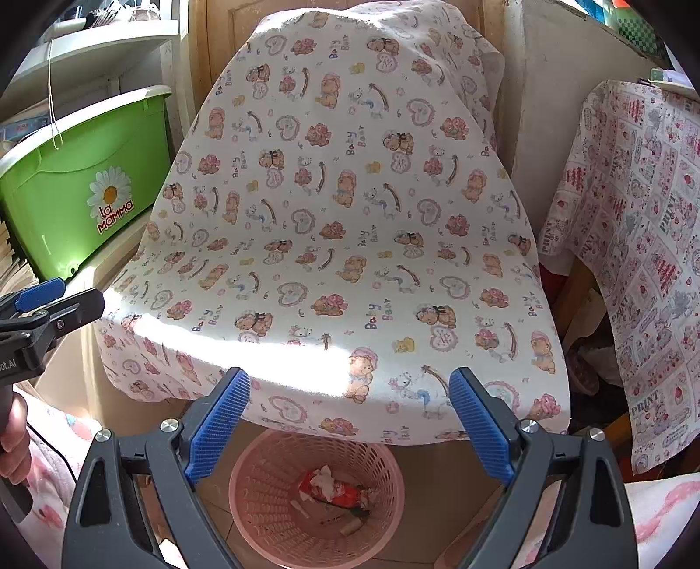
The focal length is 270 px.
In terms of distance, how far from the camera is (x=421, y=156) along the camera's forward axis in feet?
0.966

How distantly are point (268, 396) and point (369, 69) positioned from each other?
0.362 metres

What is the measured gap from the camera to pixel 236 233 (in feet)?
1.177

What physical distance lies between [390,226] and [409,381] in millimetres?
218

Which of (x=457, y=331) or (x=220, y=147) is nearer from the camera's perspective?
(x=457, y=331)

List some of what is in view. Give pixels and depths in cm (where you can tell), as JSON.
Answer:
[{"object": "red wrapper", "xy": [347, 497], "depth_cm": 42.0}, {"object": "pink mesh wastebasket", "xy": [271, 477]}]

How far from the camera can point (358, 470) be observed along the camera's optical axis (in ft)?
1.469

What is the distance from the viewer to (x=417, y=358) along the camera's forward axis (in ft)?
0.670

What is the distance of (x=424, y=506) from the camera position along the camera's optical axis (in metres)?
0.406

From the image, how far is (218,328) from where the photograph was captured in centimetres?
23.4

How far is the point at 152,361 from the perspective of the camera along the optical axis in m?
0.247

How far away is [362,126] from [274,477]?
565 millimetres

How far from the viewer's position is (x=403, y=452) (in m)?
0.502

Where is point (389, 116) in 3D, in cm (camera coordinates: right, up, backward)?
(4.7, 21.5, -26.9)

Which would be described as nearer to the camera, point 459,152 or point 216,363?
point 216,363

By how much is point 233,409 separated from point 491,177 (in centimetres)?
34.9

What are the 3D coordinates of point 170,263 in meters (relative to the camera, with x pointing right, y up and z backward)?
(-0.261, 0.046, -0.327)

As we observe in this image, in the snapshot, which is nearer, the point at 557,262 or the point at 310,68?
the point at 310,68
